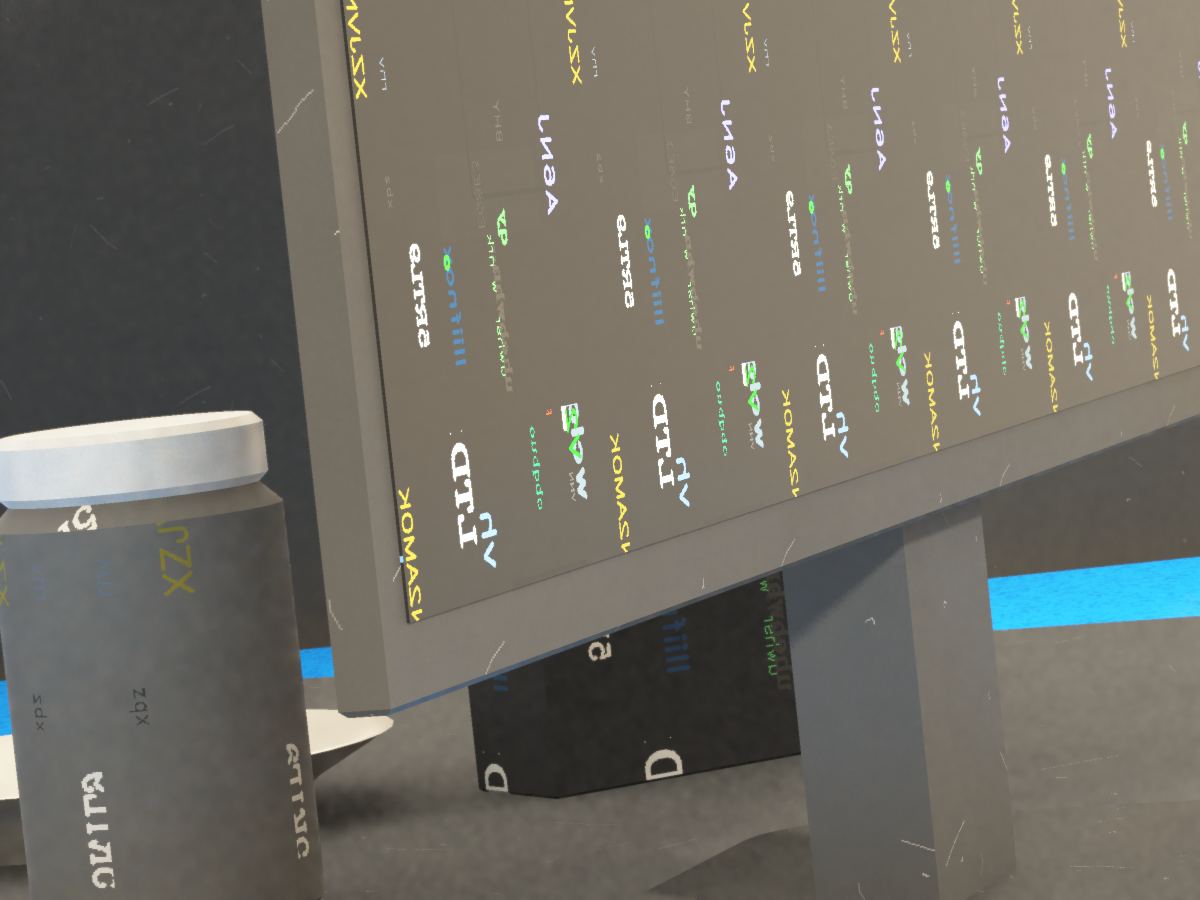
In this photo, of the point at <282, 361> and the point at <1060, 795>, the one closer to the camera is the point at <1060, 795>.
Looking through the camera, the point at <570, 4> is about 79.4 centimeters away.
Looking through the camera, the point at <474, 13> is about 75.5 centimeters away.
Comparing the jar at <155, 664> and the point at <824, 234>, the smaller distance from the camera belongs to the point at <824, 234>.
